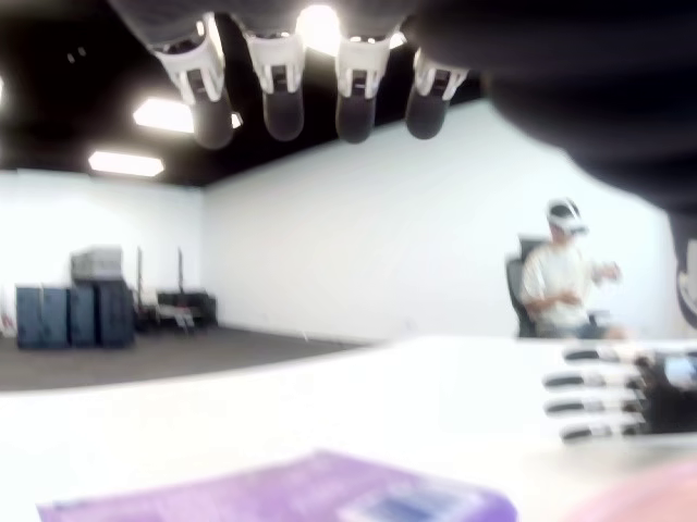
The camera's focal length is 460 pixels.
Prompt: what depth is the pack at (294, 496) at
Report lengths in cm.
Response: Approx. 11.5cm.

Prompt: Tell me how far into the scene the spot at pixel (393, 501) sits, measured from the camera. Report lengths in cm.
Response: Approx. 11.0cm.

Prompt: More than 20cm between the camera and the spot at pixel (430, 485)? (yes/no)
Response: No.

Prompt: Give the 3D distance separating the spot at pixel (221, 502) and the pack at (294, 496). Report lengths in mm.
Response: Approx. 21mm.

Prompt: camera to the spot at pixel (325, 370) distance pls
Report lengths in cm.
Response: Approx. 73.0cm.

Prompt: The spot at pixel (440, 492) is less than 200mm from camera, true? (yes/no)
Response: Yes.

